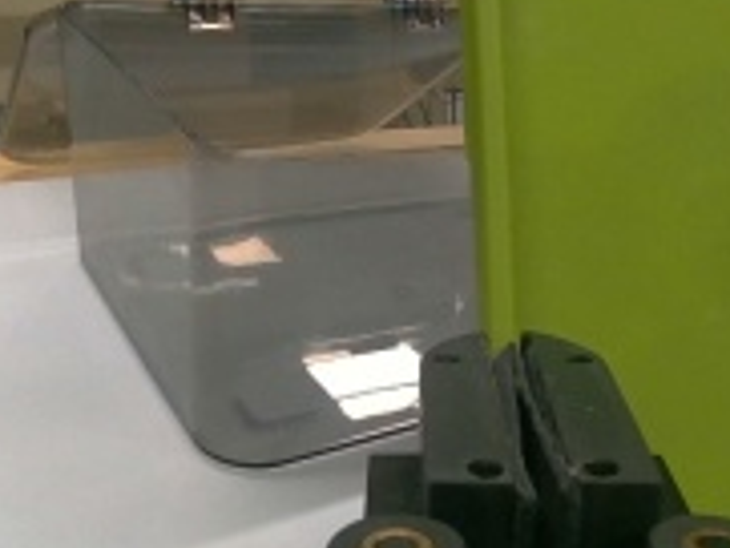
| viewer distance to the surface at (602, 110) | 4.9 inches |
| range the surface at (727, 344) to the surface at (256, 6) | 11.8 inches |
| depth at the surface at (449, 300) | 10.4 inches |
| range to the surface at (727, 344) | 4.4 inches |
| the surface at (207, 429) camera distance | 10.1 inches |
